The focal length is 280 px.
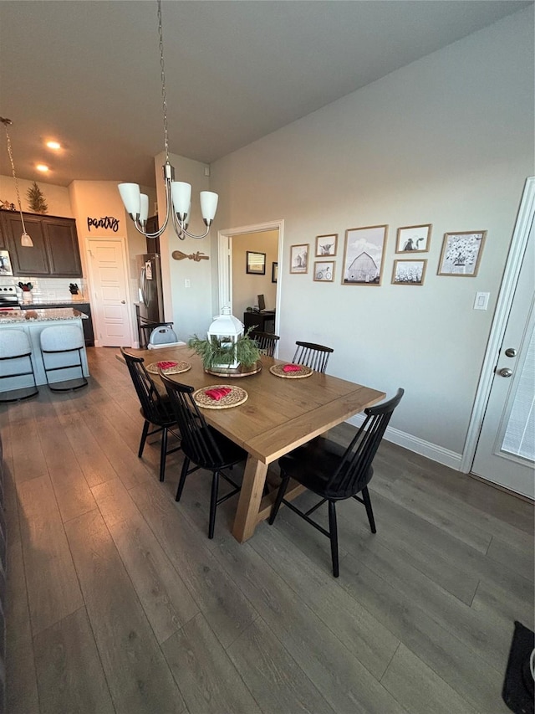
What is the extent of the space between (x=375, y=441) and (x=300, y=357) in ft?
4.99

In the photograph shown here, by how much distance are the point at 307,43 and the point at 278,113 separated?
89 centimetres

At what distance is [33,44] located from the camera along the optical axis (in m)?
2.04

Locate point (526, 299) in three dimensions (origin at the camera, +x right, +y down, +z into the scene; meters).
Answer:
(1.72, -0.38, 1.87)

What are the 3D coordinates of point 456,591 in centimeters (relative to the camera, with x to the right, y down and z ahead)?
(95, 117, 140)

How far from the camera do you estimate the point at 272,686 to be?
1052 millimetres

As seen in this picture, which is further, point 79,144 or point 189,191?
point 79,144

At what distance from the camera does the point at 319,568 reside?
58.6 inches

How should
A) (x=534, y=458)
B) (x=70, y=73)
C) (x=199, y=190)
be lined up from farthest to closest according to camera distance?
(x=199, y=190) > (x=70, y=73) > (x=534, y=458)

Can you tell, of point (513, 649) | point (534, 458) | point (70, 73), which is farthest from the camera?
point (70, 73)

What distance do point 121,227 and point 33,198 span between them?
1552 millimetres

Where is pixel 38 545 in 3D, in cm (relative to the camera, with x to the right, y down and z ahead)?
(-128, 105, 157)

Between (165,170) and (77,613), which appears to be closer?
(77,613)

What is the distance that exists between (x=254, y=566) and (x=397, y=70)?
141 inches

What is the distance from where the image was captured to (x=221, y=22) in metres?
1.83

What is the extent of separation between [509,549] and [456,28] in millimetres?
3254

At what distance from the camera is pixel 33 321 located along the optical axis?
3.55 m

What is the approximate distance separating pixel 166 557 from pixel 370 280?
8.42 ft

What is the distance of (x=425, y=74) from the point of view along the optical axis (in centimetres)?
206

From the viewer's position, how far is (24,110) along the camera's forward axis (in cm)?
285

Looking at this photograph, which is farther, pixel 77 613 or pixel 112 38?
pixel 112 38

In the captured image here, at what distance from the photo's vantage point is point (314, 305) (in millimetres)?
3119

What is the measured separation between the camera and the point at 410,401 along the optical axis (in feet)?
8.18
